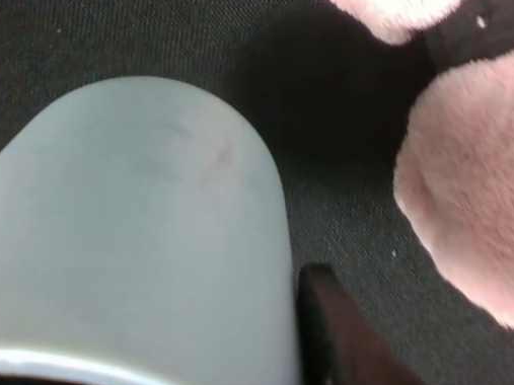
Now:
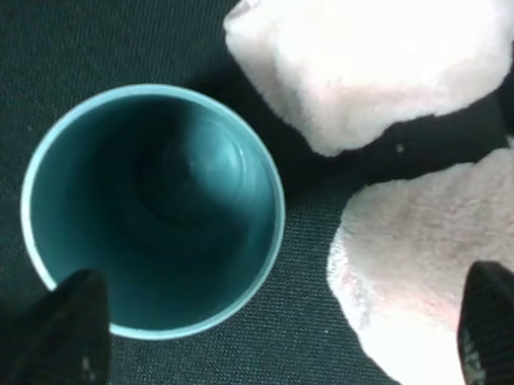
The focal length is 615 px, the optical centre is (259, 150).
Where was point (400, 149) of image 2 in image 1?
[482, 23]
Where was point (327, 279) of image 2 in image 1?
[394, 196]
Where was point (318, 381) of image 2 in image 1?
[388, 310]
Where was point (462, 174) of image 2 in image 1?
out of view
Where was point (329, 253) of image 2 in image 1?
[396, 167]
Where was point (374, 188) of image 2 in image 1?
[449, 76]
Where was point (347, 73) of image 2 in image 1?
out of view
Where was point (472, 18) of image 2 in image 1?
out of view
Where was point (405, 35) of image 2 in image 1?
out of view
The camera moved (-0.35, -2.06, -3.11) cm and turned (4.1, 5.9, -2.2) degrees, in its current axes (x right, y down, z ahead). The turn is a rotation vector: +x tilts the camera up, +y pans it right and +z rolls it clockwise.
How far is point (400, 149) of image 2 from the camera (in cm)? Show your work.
In image 1: (482, 23)
Lens distortion: small
Without the rotation = (482, 23) rotated by (-4.1, -5.9, 2.2) degrees = (414, 79)
Shift in y = 79 − 149 = -70 px
Pixels from centre = 79 − 150 = -71 px
Depth = (focal length × move down − pixels from centre × move ahead) / shift = (615 × (-2.06) − (-71) × (-3.11)) / (-70) = (-1266.9 − 220.81) / (-70) = -1487.71 / (-70) = 21.3 cm
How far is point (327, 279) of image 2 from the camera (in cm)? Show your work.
In image 1: (394, 196)
Lens distortion: small
Without the rotation = (394, 196) rotated by (-4.1, -5.9, 2.2) degrees = (327, 243)
Shift in y = 243 − 279 = -36 px
Pixels from centre = 243 − 150 = 93 px
Depth = (focal length × move down − pixels from centre × move ahead) / shift = (615 × (-2.06) − 93 × (-3.11)) / (-36) = (-1266.9 − (-289.23)) / (-36) = -977.67 / (-36) = 27.2 cm
